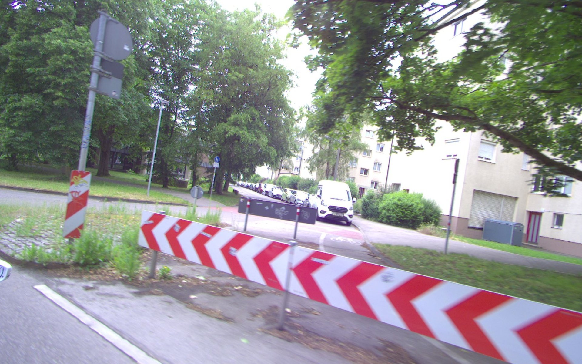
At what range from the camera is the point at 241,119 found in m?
19.9

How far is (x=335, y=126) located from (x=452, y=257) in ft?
16.5

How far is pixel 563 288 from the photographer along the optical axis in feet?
19.9

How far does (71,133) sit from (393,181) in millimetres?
23888

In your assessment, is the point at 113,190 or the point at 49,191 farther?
the point at 113,190

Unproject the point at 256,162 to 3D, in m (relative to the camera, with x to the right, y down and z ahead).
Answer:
(-2.48, -1.84, 20.97)

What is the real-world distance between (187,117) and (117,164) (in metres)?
31.2

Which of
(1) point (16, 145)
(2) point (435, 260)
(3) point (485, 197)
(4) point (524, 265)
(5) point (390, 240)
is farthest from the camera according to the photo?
(3) point (485, 197)

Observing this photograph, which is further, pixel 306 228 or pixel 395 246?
pixel 306 228

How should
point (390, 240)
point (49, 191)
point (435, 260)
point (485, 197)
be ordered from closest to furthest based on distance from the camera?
point (435, 260)
point (390, 240)
point (49, 191)
point (485, 197)

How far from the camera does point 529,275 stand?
7224 millimetres

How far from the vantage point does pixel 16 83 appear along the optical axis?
1553cm

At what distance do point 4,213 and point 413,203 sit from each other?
18069 mm

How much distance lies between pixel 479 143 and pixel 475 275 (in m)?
16.2

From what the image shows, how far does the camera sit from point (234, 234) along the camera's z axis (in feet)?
28.4

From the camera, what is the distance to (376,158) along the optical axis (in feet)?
155

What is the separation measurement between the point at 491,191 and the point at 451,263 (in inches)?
609

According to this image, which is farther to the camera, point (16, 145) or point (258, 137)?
point (258, 137)

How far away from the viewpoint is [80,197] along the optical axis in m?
4.51

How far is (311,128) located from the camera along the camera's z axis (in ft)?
31.7

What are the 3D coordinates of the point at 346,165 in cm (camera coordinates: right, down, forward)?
(831, -367, 4596)

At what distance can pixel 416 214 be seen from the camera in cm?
1819

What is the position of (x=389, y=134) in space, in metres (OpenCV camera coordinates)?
(3.60, -2.00, 11.14)
